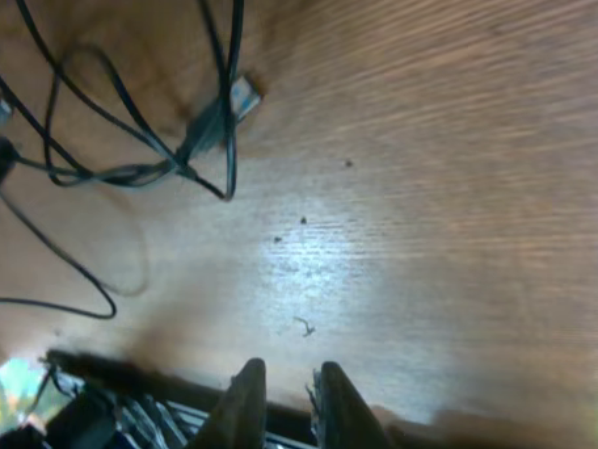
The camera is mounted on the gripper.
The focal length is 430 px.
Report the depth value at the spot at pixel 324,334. Close to 24.9 centimeters.
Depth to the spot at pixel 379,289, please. It's about 20.6 centimeters away.
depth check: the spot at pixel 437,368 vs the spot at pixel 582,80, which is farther I'd go with the spot at pixel 437,368.
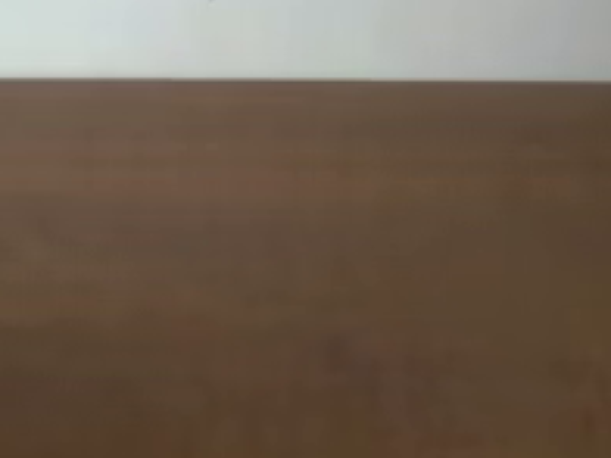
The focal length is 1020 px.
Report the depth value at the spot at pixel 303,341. Close to 40.4 centimeters.
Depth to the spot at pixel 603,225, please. It's about 48.3 centimeters away.
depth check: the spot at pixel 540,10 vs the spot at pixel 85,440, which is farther I'd go with the spot at pixel 540,10.
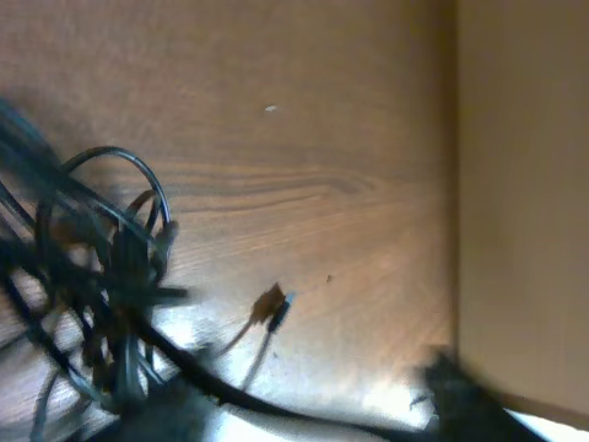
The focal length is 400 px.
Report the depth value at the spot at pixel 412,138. Close to 49.4 centimeters.
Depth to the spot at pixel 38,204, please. It's about 15.9 centimeters away.
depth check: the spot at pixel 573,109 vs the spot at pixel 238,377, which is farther I'd go with the spot at pixel 573,109.
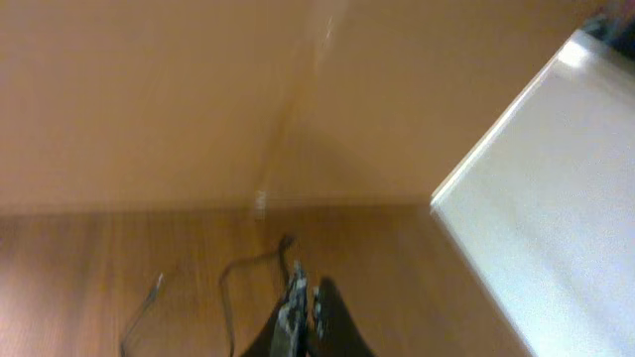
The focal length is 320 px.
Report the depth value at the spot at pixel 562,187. Close to 51.8 centimeters.
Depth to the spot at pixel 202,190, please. It's about 47.1 centimeters away.
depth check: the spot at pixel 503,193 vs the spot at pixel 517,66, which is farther I'd go with the spot at pixel 503,193.
